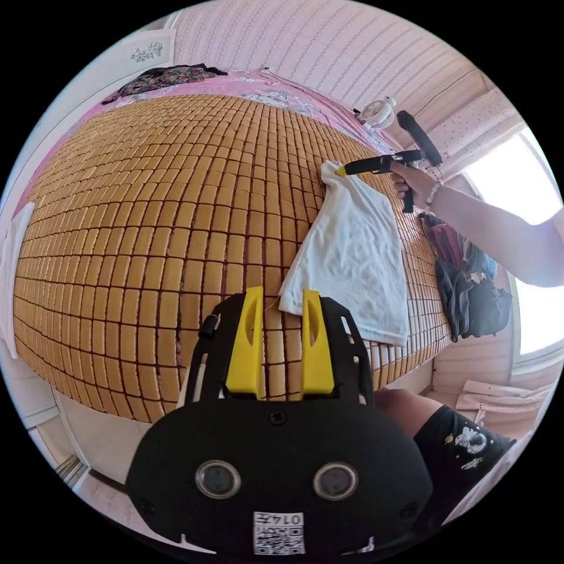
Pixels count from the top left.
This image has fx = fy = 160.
Question: Let me know the depth of pixel [283, 358]. In centimetres, please. Answer in JSON.
Answer: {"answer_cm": 21.1}

Question: In this picture, how far from the camera is pixel [211, 217] (centimetres)? Answer in JSON.
Answer: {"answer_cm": 22.1}

Question: depth from camera for pixel [270, 300]
In centimetres, please. Answer in JSON.
Answer: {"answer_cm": 22.5}

Question: Distance of pixel [315, 301] from the lens (centimetres)? Answer in JSON.
Answer: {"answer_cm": 10.6}

Question: Length of the straight line joining pixel [270, 300] and pixel [211, 217] (centimetres)? Answer in JSON.
Answer: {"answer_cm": 15.3}

